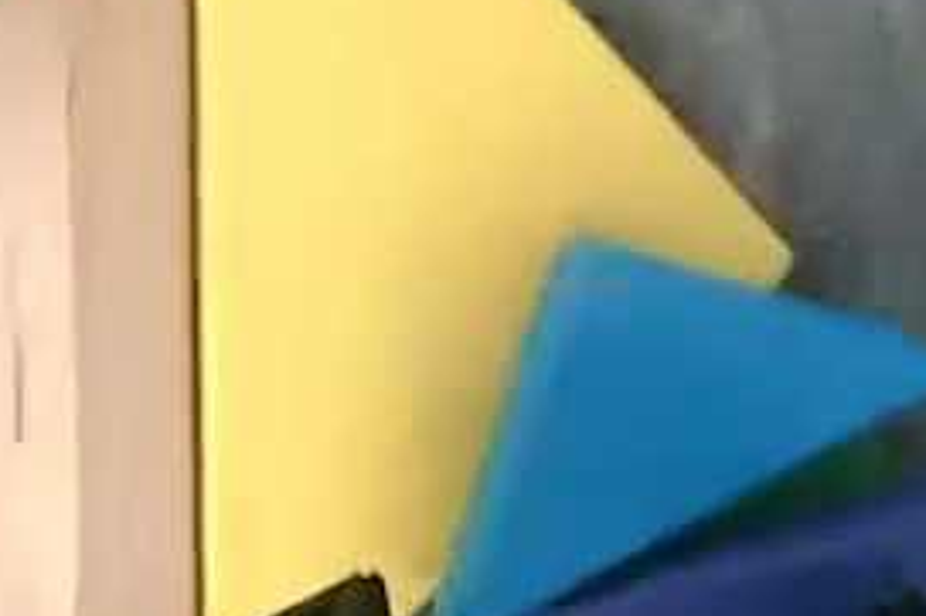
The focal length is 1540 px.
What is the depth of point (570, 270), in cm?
12.5
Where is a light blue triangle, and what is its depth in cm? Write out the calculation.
Location: (668, 420)
Endpoints: (571, 245), (713, 516)
Span in pixels = sqrt((713 - 571)^2 + (516 - 245)^2) = 306 px
Actual span: about 2.6 cm
Distance from the camera = focal length * actual span / span in pixels = 1540 * 2.6 / 306 = 13.1 cm
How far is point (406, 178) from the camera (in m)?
0.133
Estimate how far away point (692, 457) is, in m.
0.129
